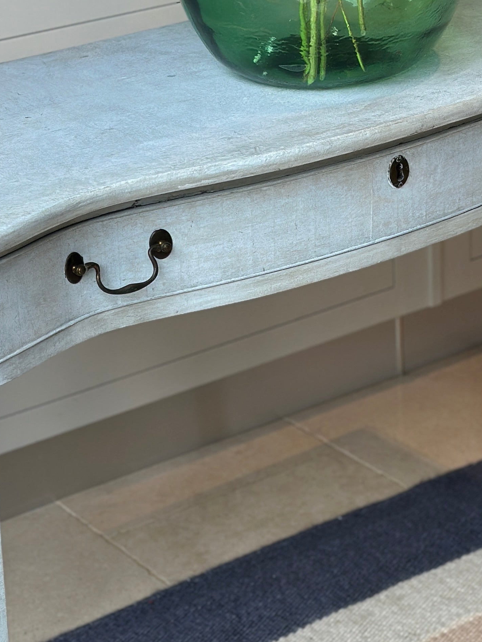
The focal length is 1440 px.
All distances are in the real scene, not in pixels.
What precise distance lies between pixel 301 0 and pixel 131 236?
25 centimetres

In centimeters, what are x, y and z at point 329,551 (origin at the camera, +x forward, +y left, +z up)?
(189, -12, -30)

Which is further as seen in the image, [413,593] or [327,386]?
[327,386]

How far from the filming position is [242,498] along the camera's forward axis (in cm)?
204

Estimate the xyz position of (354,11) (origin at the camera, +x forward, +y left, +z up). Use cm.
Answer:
(121, -10, 26)

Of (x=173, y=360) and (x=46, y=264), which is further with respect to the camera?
(x=173, y=360)

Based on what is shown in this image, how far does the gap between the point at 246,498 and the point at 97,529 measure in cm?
21

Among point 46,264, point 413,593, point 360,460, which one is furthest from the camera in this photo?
point 360,460

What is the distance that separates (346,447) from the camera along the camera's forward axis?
216 cm

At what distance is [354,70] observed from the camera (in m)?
1.25

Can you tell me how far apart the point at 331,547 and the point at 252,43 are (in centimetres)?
85

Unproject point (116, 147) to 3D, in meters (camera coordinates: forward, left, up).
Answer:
(1.16, 0.10, 0.14)

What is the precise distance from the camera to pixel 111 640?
1.74 meters

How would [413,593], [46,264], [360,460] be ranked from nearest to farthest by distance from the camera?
[46,264]
[413,593]
[360,460]

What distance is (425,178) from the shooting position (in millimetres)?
1247

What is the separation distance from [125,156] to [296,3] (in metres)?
0.20

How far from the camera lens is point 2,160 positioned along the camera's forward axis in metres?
1.15

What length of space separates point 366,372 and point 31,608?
0.75 meters

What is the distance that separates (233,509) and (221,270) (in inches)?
34.9

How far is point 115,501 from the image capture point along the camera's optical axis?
2054mm

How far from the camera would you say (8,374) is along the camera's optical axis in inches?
43.1

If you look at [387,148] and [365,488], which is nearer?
[387,148]

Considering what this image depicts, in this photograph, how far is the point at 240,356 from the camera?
82.7 inches
